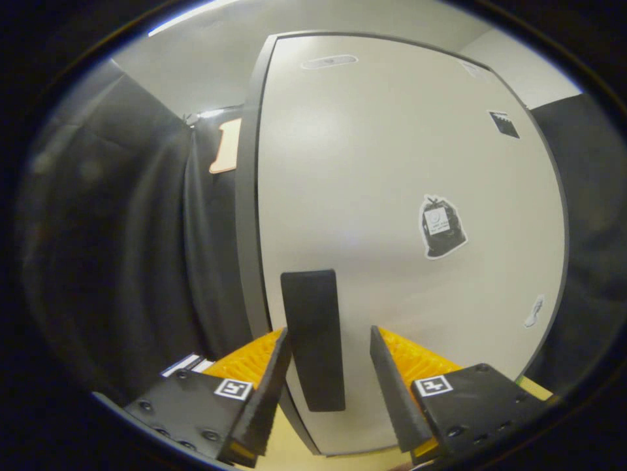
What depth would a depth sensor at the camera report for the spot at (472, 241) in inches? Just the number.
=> 5.1
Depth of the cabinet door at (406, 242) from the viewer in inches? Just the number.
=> 5.3
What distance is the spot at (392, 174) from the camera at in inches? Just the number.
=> 5.5
